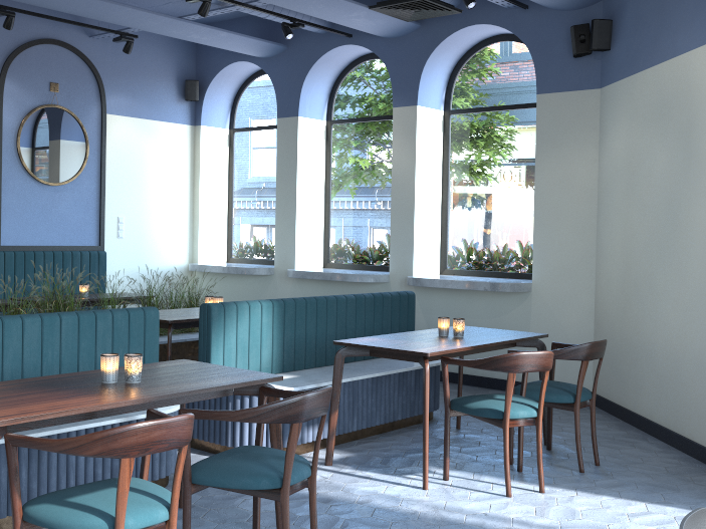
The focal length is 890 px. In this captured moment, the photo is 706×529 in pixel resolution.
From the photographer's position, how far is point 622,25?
23.4 ft

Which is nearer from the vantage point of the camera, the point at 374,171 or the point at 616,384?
the point at 616,384

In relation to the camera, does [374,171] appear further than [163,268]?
No

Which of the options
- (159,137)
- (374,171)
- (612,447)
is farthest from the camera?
(159,137)

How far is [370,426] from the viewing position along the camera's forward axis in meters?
6.13

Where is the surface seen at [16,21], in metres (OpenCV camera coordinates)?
(-3.43, -2.48, 8.96)

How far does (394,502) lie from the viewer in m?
4.71

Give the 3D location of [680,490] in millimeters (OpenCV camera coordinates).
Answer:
(1843, 1272, 5088)

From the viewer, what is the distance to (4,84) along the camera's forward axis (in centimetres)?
886

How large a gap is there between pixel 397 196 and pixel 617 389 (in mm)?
2961

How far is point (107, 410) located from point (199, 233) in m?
7.45

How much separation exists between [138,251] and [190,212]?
2.99 ft

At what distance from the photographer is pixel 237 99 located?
36.3ft

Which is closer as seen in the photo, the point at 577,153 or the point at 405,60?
the point at 577,153

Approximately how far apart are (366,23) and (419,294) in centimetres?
265

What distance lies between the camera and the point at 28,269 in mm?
9101

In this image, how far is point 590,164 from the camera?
7.64m

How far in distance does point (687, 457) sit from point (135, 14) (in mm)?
6070

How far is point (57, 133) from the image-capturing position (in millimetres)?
9367

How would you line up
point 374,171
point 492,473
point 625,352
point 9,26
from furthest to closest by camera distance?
1. point 374,171
2. point 9,26
3. point 625,352
4. point 492,473

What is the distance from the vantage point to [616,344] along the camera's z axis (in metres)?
7.17

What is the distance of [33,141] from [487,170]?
4.67m

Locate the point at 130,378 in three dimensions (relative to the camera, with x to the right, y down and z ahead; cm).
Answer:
(-94, 48, 374)
